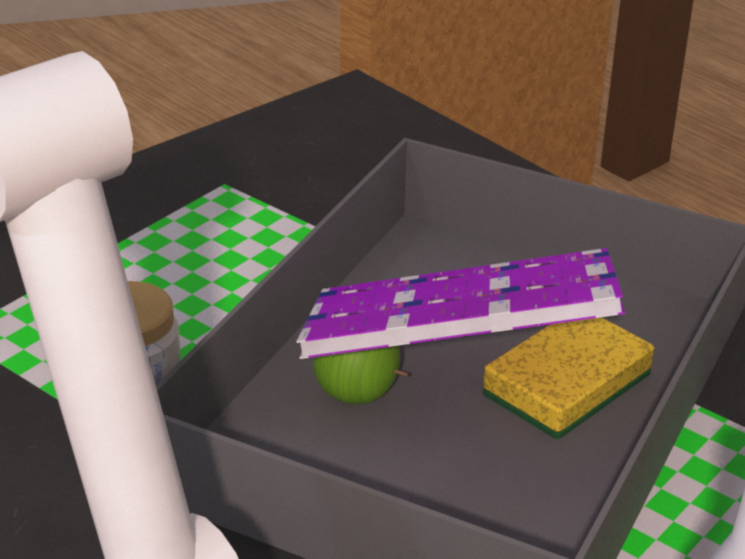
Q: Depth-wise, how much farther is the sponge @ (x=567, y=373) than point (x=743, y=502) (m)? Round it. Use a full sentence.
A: The camera's distance to the sponge @ (x=567, y=373) is greater than its distance to point (x=743, y=502) by 0.36 meters.
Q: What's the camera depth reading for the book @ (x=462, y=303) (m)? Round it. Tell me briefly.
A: The book @ (x=462, y=303) lies at roughly 0.97 meters from the camera.
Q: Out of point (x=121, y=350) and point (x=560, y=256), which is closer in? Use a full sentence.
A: Between point (x=121, y=350) and point (x=560, y=256), the one more in the foreground is point (x=121, y=350).
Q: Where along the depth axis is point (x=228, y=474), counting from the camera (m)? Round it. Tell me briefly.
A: Point (x=228, y=474) has a depth from the camera of 0.93 meters.
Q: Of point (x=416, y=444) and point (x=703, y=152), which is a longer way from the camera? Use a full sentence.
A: Of point (x=416, y=444) and point (x=703, y=152), the one sitting further away is point (x=703, y=152).
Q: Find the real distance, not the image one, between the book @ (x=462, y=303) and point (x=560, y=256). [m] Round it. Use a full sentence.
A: In the real scene, the book @ (x=462, y=303) and point (x=560, y=256) are separated by 0.12 meters, point to point.
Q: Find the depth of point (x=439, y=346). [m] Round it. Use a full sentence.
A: In this image, the depth of point (x=439, y=346) is roughly 1.11 meters.
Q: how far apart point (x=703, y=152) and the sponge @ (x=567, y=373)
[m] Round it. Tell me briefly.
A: Straight-line distance, point (x=703, y=152) to the sponge @ (x=567, y=373): 1.88 meters.
